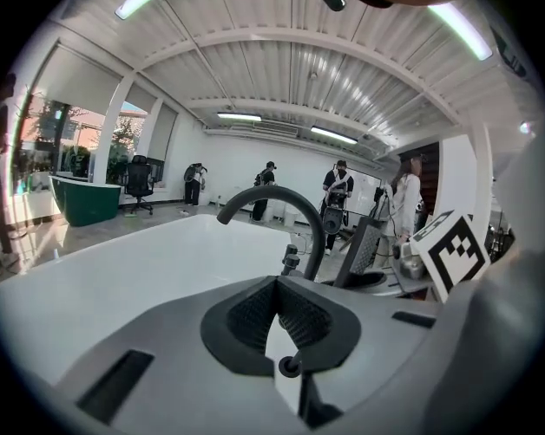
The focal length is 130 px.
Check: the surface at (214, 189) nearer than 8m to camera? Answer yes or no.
yes

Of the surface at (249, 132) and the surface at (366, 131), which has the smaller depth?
surface at (366, 131)

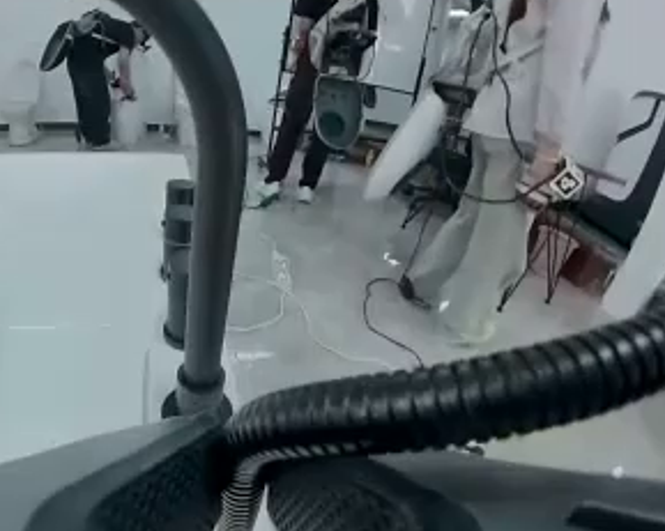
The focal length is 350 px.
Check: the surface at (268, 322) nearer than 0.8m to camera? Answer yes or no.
no

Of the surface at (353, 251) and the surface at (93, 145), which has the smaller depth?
surface at (353, 251)

